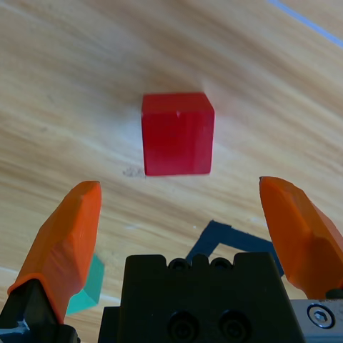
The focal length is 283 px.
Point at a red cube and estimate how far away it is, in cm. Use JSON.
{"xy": [177, 134], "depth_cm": 15.5}
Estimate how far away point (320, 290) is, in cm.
9.4
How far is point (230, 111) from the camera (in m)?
0.192
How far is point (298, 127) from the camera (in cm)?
20.0
